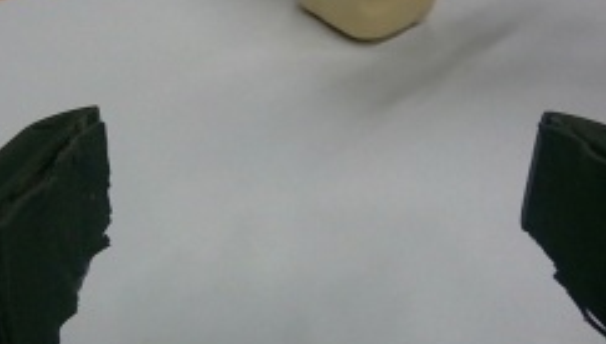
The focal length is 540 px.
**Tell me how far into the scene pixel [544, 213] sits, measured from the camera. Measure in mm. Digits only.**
82

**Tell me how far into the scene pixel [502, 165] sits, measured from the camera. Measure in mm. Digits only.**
303

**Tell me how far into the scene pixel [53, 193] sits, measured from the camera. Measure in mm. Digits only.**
79

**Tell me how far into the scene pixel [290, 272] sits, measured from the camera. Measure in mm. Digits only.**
240

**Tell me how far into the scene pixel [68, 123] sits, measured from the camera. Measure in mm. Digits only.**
92

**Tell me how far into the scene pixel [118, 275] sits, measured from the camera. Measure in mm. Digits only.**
228

